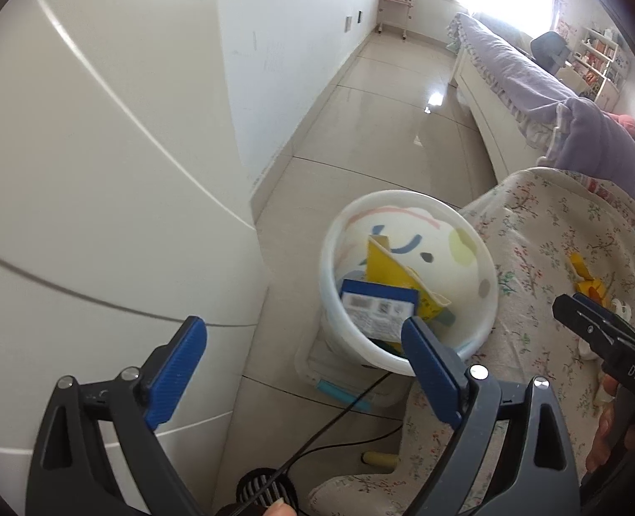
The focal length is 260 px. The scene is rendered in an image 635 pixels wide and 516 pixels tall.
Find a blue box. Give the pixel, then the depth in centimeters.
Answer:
[377,311], 27.0 centimeters

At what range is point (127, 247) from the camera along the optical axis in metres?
0.109

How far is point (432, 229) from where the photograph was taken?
0.290 metres

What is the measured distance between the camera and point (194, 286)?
0.651 feet

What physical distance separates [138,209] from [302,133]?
739 mm

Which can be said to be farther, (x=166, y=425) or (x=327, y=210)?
(x=327, y=210)

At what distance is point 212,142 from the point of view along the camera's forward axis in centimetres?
17.1

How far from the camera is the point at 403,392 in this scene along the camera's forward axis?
1.100ft

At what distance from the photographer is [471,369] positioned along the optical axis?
0.070 m

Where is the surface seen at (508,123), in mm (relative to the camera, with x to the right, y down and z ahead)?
(667, -452, 613)

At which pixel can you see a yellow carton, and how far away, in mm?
[393,271], 293 mm

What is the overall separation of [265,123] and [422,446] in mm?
609

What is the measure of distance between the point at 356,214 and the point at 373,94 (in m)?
1.038

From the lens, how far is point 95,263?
86mm

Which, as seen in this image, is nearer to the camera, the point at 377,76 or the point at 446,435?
the point at 446,435

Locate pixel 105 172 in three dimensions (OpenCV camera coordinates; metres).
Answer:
(-0.093, -0.037, 0.081)

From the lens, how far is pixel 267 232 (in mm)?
595

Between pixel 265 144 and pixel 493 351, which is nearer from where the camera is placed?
pixel 493 351

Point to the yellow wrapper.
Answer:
[585, 274]

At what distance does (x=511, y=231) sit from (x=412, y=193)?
135 mm
